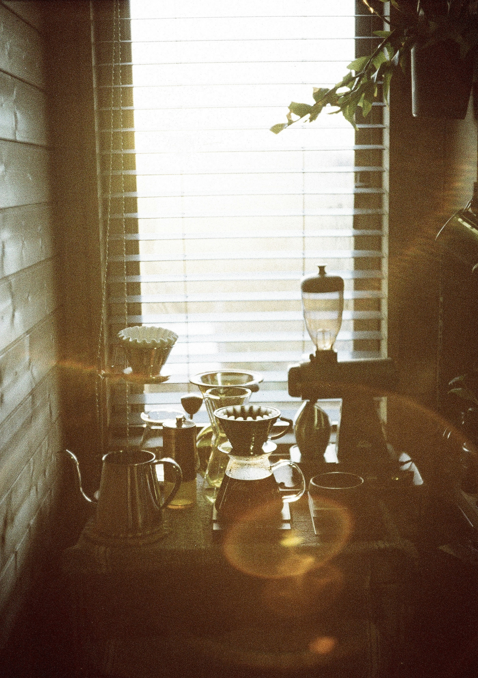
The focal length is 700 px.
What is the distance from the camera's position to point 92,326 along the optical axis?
6.98 feet

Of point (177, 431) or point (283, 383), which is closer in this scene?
point (177, 431)

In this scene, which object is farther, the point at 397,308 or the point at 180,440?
the point at 397,308

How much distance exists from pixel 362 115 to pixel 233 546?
1245 millimetres

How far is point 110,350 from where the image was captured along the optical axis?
224cm

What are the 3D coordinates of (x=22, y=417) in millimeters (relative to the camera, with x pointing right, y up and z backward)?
(-506, -182, -1638)

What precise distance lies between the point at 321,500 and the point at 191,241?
3.20 feet

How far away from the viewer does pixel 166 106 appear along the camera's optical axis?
6.98 feet

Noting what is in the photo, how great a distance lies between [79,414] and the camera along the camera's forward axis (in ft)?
7.05

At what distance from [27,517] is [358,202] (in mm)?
1361

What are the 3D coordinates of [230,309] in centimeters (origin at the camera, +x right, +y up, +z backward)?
(-3, 9, -225)

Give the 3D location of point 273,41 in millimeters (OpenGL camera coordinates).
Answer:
(105, 903, -2129)

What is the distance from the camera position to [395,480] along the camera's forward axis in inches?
71.6

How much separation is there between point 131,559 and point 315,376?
2.24 ft

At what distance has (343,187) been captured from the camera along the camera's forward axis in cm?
223

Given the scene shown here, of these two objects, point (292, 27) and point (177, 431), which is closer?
point (177, 431)

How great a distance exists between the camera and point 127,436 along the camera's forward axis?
195cm

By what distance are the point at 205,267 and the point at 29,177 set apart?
683 mm

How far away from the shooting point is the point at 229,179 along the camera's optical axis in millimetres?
2189

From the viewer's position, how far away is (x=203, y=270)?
2279mm

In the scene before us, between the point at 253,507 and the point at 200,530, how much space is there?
15cm
